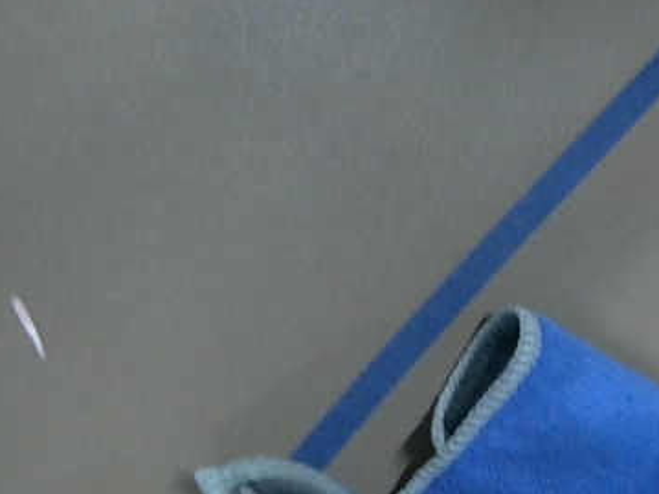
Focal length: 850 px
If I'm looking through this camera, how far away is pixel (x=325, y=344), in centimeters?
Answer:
Estimated at 22.6 cm.
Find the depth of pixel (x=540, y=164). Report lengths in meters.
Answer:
0.244 m, roughly.
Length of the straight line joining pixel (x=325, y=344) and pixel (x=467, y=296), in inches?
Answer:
roughly 1.7 in
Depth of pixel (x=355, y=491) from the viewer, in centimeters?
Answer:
I'd estimate 23.0 cm.
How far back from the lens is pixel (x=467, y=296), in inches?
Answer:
9.4 in from the camera.
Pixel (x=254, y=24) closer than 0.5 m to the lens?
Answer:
yes
